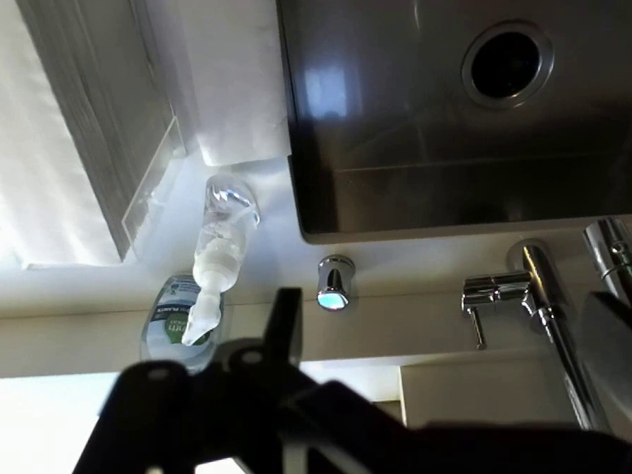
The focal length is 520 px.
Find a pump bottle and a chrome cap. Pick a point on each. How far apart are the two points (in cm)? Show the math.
Pump bottle: at (226, 224), depth: about 53.0 cm
Chrome cap: at (335, 274), depth: about 64.3 cm
Gap across the image: about 12.3 cm
Depth gap = 64.3 - 53.0 = 11.3 cm
Total distance = sqrt(gap across the image^2 + depth gap^2) = sqrt(12.3^2 + 11.3^2) = 16.7 cm
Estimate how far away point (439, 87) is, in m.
0.701
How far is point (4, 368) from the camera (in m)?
0.664
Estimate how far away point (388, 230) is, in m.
0.684
